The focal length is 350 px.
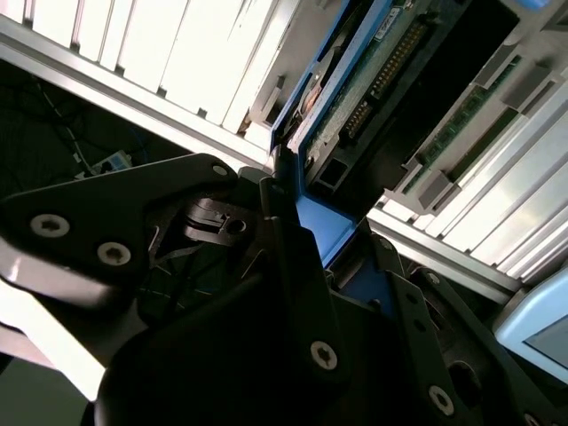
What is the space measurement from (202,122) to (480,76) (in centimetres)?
24.2

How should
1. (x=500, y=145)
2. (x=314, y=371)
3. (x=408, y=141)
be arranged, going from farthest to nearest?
(x=500, y=145)
(x=408, y=141)
(x=314, y=371)

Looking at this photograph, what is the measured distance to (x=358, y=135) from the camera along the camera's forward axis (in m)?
0.12

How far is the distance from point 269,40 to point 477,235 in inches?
11.49

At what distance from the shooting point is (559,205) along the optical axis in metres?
0.35

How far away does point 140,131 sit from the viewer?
1.20 metres

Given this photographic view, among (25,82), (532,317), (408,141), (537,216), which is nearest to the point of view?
(408,141)

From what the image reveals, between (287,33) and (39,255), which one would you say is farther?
(287,33)

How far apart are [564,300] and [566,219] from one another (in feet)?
0.29

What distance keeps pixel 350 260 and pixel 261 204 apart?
44 mm

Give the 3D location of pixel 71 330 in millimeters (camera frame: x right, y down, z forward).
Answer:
(-39, 22, 64)

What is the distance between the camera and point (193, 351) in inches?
2.50

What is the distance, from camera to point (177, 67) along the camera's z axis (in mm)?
306

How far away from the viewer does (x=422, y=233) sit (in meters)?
0.38

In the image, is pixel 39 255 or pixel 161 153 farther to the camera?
pixel 161 153

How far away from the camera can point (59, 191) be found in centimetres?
7.5

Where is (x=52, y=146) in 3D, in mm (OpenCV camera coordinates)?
(-817, -229, 1234)

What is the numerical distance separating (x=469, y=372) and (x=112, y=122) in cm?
130.8

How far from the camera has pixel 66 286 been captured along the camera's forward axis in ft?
0.21

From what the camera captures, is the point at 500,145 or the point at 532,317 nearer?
the point at 500,145

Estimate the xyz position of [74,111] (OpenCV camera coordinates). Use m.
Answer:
(-0.701, -0.336, 1.168)

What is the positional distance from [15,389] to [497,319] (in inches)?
66.14

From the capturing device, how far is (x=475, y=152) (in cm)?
31.6
